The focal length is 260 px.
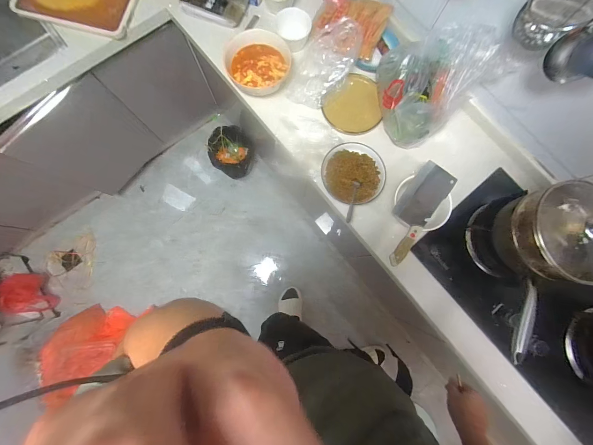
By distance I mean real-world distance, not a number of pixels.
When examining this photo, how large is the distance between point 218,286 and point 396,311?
3.462ft

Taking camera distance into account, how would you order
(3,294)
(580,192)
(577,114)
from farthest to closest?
1. (3,294)
2. (577,114)
3. (580,192)

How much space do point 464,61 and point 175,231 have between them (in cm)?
164.3

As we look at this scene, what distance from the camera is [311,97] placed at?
2.754ft

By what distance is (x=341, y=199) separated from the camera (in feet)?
2.564

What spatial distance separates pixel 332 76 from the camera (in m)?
0.821

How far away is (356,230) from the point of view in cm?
79.0

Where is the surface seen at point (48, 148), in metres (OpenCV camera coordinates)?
(-1.412, -0.421, 1.504)

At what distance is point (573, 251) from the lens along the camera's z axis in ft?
2.130

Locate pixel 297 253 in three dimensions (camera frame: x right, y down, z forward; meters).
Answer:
(0.007, 0.194, 1.645)

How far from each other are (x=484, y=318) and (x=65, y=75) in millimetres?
1633

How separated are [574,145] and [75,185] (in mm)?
2361

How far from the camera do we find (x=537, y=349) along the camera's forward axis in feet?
2.413

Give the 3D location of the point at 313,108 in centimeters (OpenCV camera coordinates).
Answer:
(5.4, -37.1, 86.2)

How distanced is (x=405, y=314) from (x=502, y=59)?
1.221 meters

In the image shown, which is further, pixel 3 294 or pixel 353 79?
pixel 3 294

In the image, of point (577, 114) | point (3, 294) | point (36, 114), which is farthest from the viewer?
point (3, 294)

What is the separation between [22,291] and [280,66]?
183.0cm

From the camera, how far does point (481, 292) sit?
0.825 meters

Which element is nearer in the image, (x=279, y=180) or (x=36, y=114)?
(x=36, y=114)

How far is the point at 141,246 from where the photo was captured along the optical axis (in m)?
1.665

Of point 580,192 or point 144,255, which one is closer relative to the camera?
point 580,192

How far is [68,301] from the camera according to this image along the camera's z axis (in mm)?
1579
